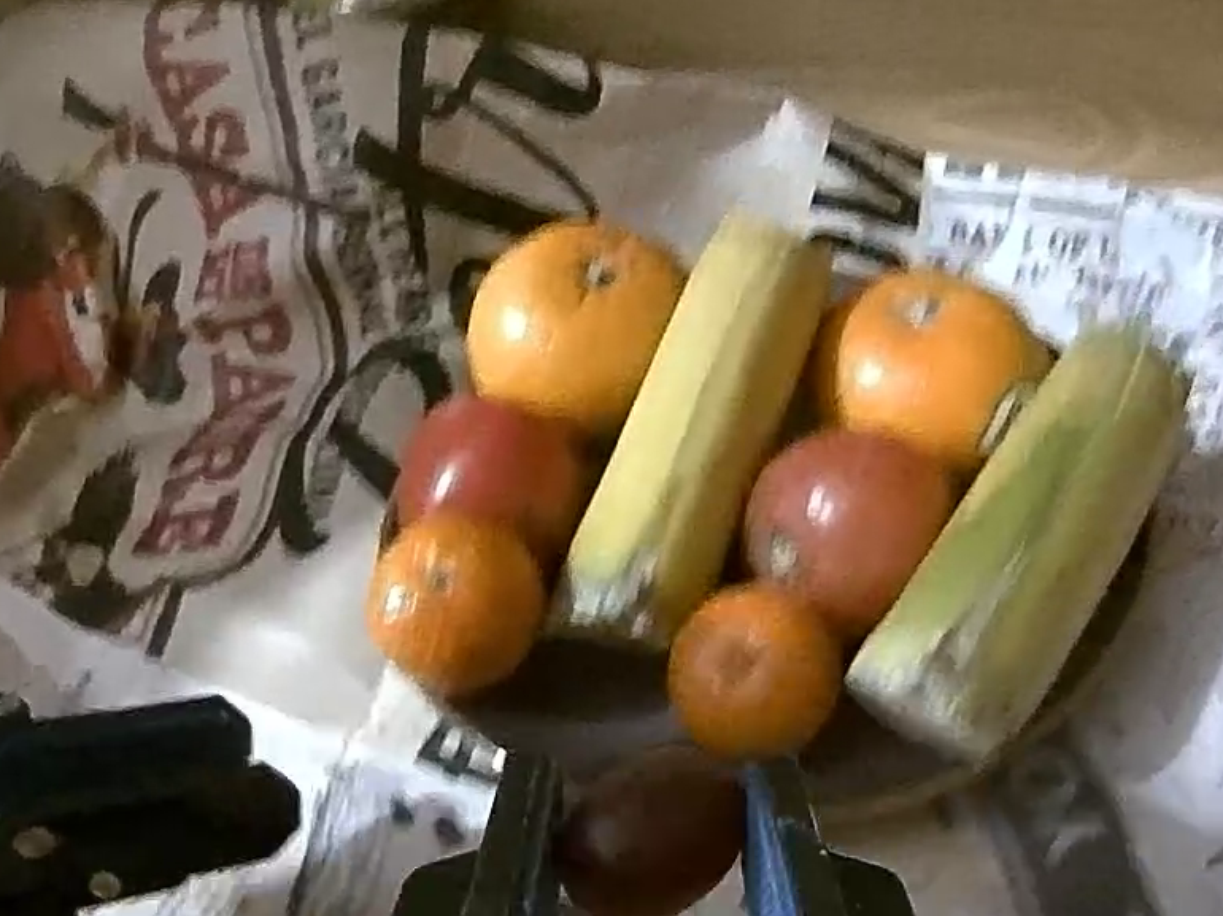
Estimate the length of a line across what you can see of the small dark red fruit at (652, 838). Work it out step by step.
Physical size ~ 1.9 cm
Opposite edges: (625, 767), (681, 913)
Apparent size = sqrt((681 - 625)**2 + (913 - 767)**2) = 156 px
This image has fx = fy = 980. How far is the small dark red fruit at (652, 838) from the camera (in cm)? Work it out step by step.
Distance = focal length * physical size / apparent size = 980 * 1.9 / 156 = 11.9 cm
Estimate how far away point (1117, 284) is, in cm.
30.3
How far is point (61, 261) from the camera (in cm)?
33.9
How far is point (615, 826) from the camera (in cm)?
11.2
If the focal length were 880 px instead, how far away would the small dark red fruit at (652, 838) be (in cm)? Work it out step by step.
Distance = focal length * physical size / apparent size = 880 * 1.9 / 156 = 10.7 cm
